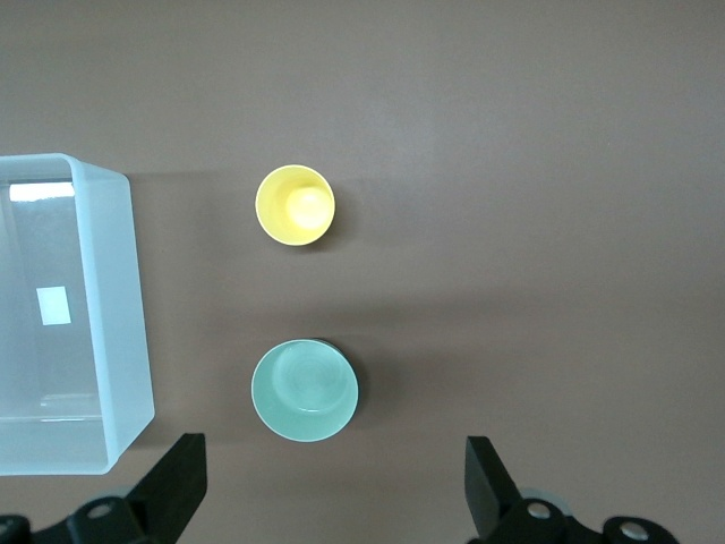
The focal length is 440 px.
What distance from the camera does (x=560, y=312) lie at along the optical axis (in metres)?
0.510

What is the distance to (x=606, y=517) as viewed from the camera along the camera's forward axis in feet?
1.793

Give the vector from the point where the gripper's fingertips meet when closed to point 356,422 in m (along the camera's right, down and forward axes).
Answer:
(-0.002, 0.117, 0.378)

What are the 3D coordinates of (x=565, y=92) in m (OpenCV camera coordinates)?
(0.217, -0.200, 0.473)

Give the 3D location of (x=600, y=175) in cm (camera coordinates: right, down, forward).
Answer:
(26.1, -11.3, 48.5)

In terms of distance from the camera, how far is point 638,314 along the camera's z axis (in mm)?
506

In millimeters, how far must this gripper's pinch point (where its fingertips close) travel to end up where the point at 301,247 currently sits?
366

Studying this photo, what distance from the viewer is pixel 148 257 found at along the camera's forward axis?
0.521 m

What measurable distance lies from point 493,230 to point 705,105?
0.259 meters

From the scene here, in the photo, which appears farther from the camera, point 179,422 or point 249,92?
point 179,422

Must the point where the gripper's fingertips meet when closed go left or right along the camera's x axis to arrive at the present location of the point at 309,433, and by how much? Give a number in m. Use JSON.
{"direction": "left", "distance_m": 0.055}

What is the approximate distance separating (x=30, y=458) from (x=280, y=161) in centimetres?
42.8

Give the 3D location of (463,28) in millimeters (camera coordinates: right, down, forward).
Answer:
(105, -267, 469)

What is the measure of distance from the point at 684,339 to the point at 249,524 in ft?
1.918

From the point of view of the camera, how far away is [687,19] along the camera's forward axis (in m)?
0.458

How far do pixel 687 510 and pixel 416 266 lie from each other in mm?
454

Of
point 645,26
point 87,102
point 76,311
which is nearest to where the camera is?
point 645,26

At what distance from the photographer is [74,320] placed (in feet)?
1.755

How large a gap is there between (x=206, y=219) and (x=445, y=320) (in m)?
0.304

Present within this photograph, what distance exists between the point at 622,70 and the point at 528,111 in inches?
4.20

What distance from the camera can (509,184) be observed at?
1.610 feet

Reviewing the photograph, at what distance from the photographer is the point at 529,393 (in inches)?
20.72

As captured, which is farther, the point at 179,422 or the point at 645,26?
the point at 179,422

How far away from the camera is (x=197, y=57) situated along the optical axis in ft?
1.589

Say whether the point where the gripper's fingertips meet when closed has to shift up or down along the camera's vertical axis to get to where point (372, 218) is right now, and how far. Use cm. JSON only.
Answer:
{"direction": "up", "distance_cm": 12.9}

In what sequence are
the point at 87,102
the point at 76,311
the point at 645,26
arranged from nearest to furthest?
the point at 645,26 → the point at 87,102 → the point at 76,311

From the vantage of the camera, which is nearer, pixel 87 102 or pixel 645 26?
pixel 645 26
